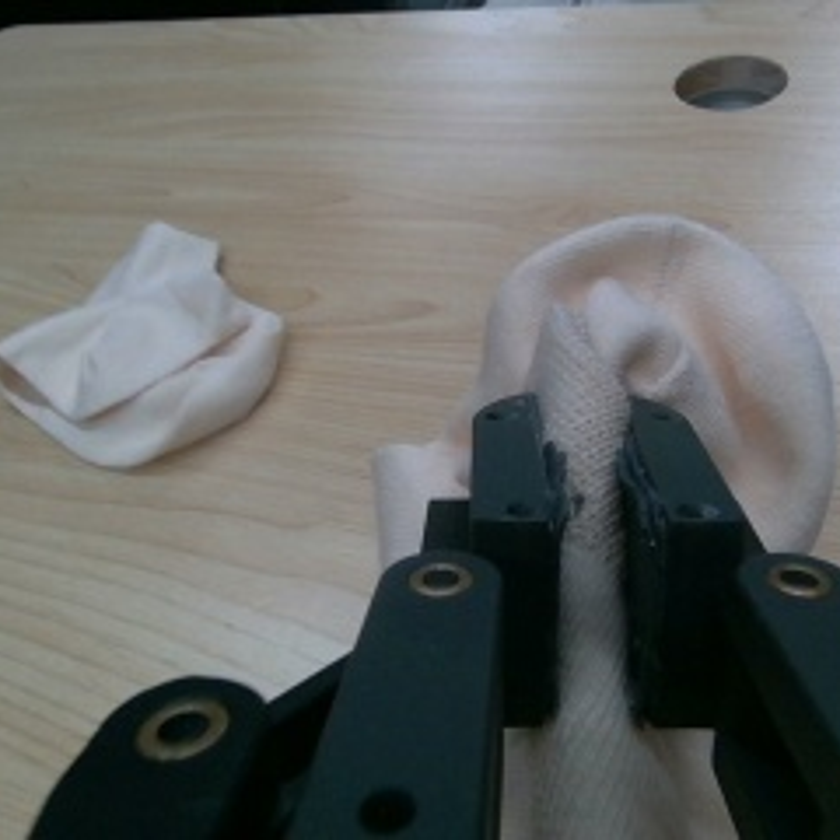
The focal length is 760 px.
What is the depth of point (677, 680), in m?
0.078
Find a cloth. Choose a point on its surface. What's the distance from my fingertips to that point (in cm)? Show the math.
Where the fingertips would meet: pixel (573, 463), depth ≈ 11.2 cm
Cloth: pixel (145, 365), depth ≈ 26.0 cm
Forward = object depth − fingertip depth = 26.0 − 11.2 = 14.8 cm
Right of the fingertips ≈ -13.5 cm
Down from the fingertips ≈ -2.5 cm
Straight-line distance = √(forward² + right² + down²) = √(14.8² + (-13.5)² + (-2.5)²) = 20.2 cm
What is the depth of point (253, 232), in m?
0.330
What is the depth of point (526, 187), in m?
0.317
